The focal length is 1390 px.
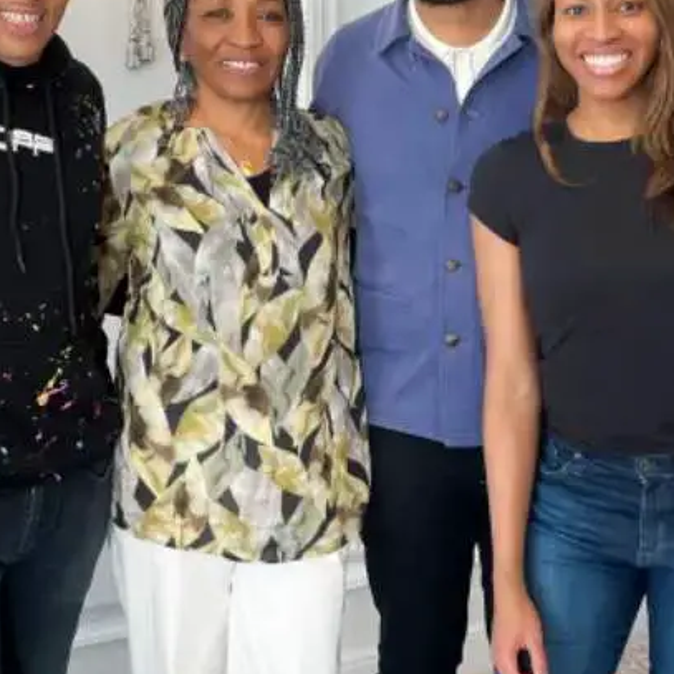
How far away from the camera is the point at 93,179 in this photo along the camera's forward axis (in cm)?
159

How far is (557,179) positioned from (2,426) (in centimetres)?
65

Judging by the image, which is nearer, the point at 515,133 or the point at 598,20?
the point at 598,20

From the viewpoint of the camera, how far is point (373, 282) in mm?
1824

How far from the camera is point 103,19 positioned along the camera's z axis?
105 inches

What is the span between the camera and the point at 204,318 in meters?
1.64

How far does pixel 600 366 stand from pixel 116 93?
4.76 ft

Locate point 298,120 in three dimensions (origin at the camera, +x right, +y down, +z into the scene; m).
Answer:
(-0.05, -0.27, 1.76)

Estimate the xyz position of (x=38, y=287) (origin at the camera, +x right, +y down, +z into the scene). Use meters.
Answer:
(-0.32, -0.05, 1.50)

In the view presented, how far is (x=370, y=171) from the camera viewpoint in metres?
1.83

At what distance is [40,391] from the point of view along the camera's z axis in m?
1.50

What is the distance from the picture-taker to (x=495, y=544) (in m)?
1.59

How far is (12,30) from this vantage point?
149 centimetres

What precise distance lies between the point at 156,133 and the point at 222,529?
1.60 feet

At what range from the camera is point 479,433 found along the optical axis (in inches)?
70.6

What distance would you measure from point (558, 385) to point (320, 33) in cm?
155

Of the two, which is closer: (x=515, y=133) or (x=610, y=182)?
(x=610, y=182)

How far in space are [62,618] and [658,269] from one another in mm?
776

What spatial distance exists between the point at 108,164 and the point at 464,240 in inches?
18.1

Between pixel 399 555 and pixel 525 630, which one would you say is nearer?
pixel 525 630

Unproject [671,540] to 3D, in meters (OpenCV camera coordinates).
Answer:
(0.35, 0.21, 1.50)
